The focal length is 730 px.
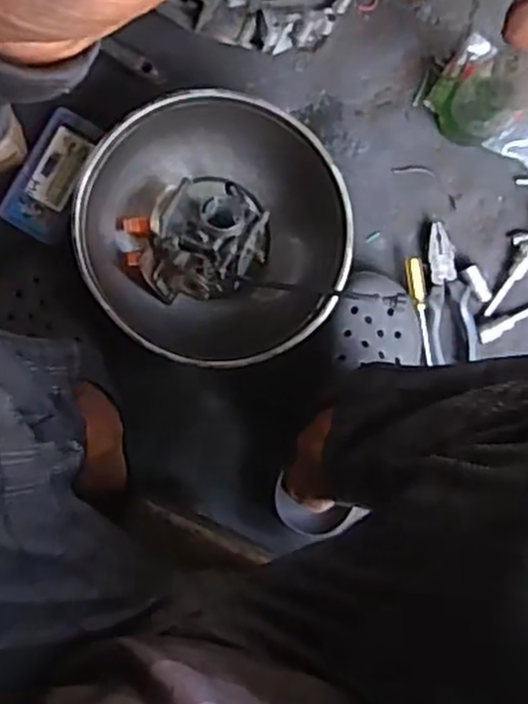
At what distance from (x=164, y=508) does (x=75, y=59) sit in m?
0.570

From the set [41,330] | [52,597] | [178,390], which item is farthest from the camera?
[178,390]

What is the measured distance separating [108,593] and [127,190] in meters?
0.427

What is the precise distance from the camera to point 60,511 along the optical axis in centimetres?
38.5

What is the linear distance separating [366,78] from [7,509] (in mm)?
622

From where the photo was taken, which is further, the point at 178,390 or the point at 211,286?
the point at 178,390

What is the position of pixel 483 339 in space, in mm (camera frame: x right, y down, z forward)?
(234, -13, 798)

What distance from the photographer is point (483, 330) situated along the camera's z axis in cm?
79.8

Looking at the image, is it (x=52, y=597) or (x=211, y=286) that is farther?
(x=211, y=286)

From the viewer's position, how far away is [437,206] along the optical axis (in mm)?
798

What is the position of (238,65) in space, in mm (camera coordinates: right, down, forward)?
(-27, -295, 757)

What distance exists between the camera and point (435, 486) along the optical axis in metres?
0.369

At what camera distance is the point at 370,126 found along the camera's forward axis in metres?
0.781

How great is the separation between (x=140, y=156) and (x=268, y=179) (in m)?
0.131

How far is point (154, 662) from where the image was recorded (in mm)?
373

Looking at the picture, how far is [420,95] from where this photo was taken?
78.9 cm

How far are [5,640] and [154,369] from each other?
1.417 feet

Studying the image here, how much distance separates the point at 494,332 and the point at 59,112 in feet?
1.658

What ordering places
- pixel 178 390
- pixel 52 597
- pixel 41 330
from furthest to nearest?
pixel 178 390 → pixel 41 330 → pixel 52 597

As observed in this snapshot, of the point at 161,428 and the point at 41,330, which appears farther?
the point at 161,428

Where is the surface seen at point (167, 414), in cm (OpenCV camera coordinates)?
(-10.5, 6.8, 78.0)

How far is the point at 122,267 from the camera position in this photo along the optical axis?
73.0 cm

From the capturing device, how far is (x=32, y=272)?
2.282 feet
